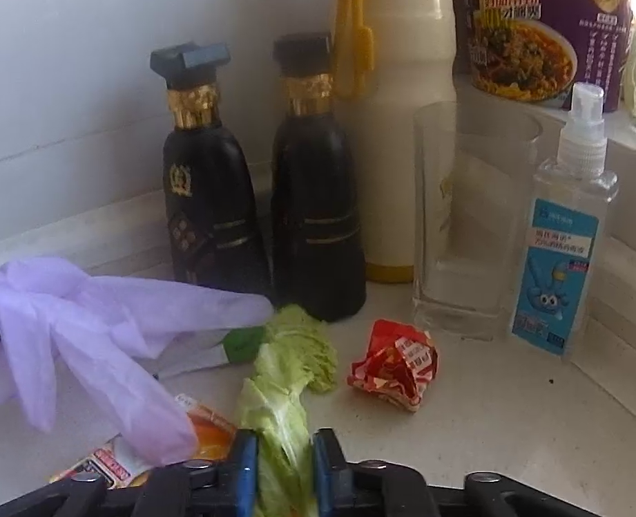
1. For this photo, is the worktop at x=529, y=435 or the point at x=471, y=322 closer to the camera? If something is missing from the image, reply "n/a".
the worktop at x=529, y=435
2. Give a pixel on the lettuce leaf, and its distance along the optical axis in cm. If something is missing from the image, reply "n/a".
x=287, y=393, 14 centimeters
